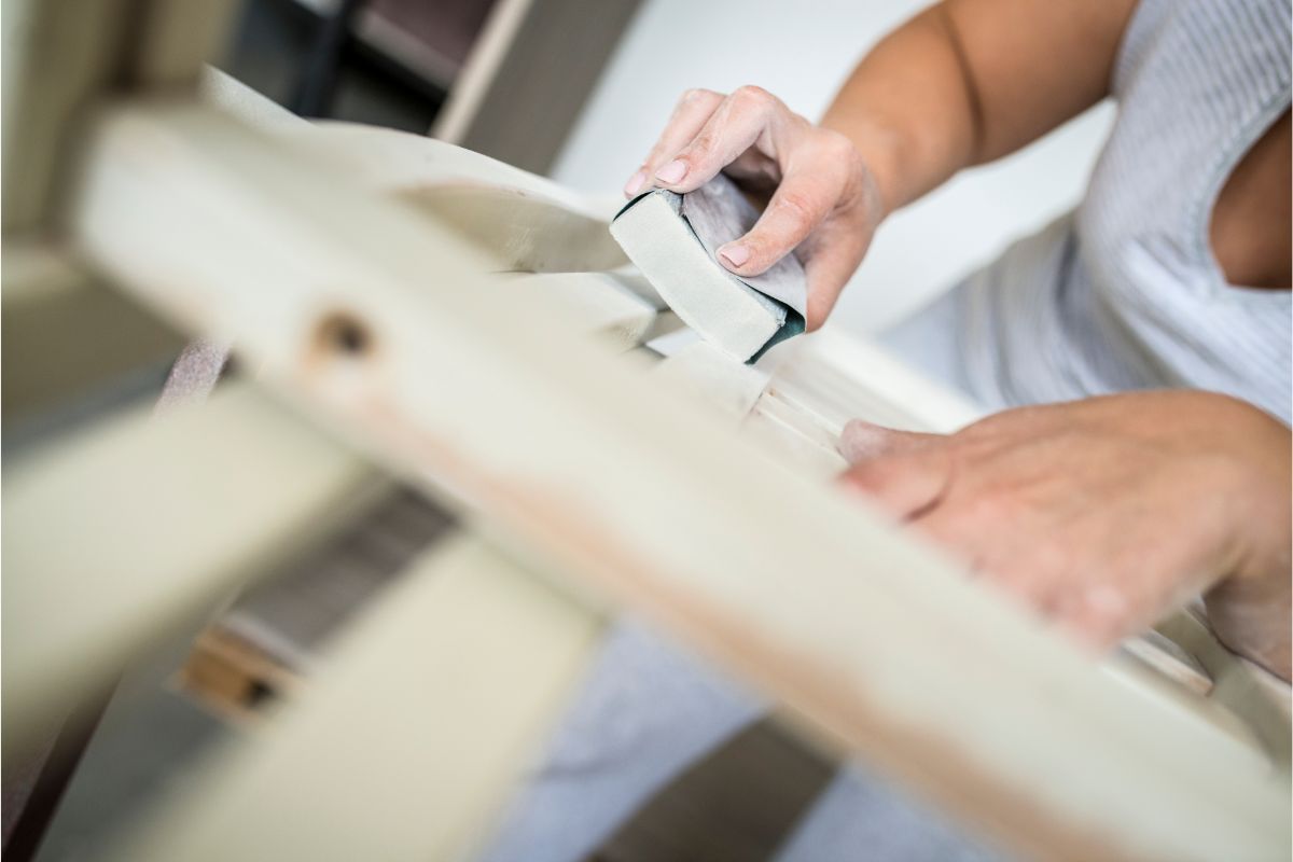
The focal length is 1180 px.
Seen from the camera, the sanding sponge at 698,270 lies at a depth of 475 mm.
